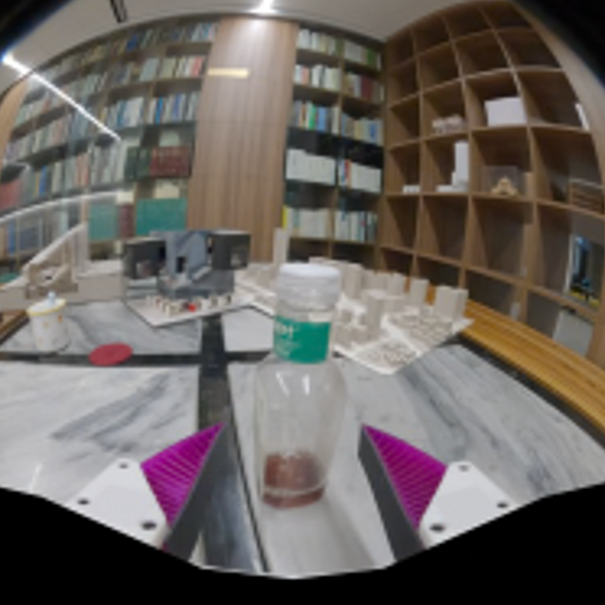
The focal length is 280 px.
Looking through the camera, the surface at (291, 222) is about 2.3 m away.
As far as I can tell, the surface at (118, 206) is 1.9 m from the camera.
The direct distance between the surface at (268, 108) and the surface at (216, 395) works out to 2.4 m.
From the surface at (291, 131) to the surface at (229, 414) it is 2.6 m.
The surface at (463, 408) is at a depth of 0.4 m.
Between the surface at (268, 108) and the surface at (229, 414), the one closer to the camera is the surface at (229, 414).
